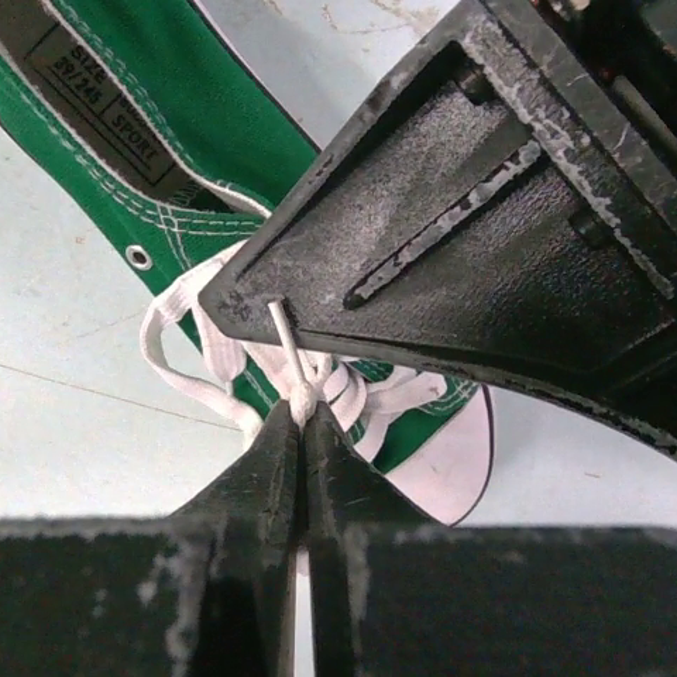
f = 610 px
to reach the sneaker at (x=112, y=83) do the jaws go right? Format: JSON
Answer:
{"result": false}
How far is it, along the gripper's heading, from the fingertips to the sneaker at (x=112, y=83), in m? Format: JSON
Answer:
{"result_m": 0.07}
